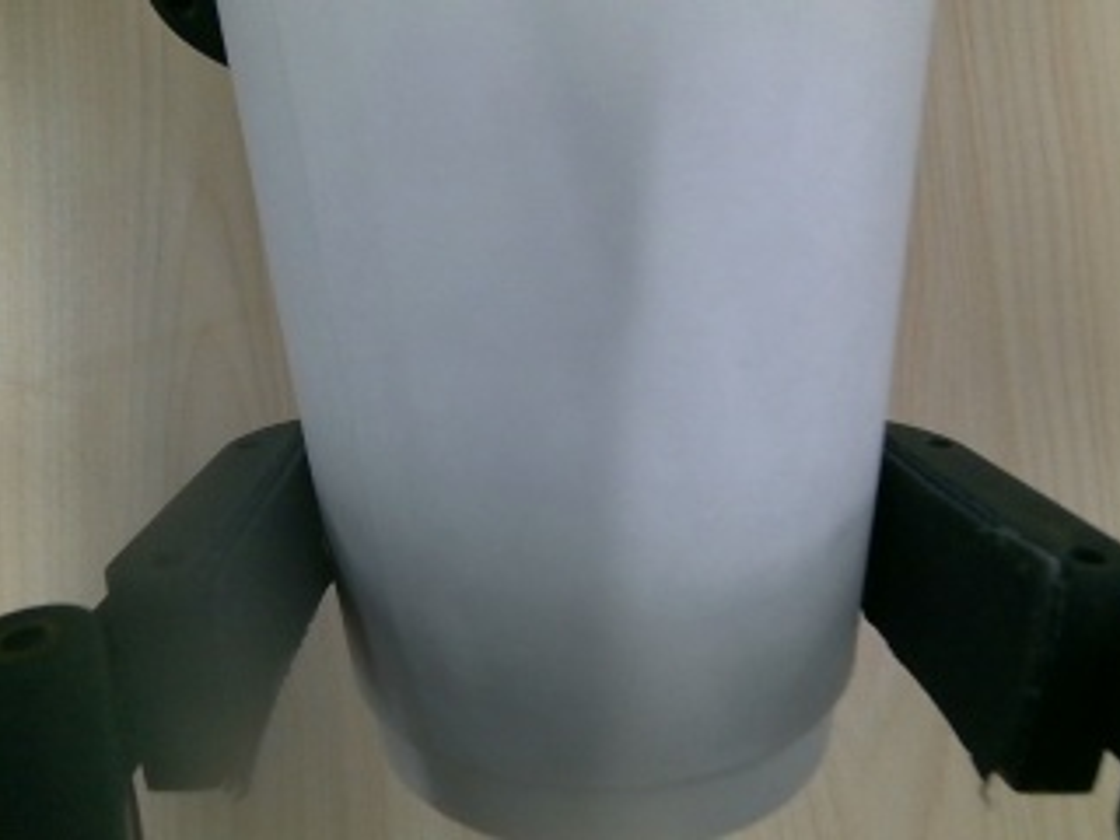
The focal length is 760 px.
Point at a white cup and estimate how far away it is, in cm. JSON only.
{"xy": [582, 183], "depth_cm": 5.4}
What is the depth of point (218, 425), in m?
0.199
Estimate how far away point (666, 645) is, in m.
0.069
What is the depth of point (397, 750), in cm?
8.4
